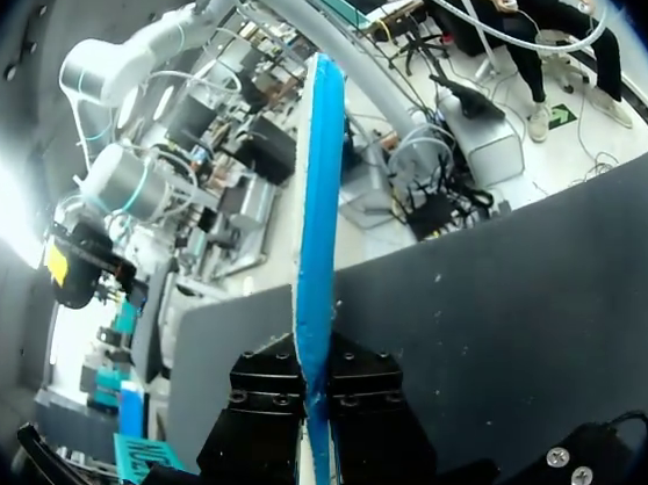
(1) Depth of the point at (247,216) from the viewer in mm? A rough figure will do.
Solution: Roughly 1865 millimetres
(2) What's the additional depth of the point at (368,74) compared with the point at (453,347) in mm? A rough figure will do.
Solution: Roughly 500 millimetres
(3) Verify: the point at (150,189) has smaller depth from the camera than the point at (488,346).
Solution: No
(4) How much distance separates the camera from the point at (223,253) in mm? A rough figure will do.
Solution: Roughly 2377 millimetres
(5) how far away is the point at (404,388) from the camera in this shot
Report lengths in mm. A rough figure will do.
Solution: Roughly 158 millimetres
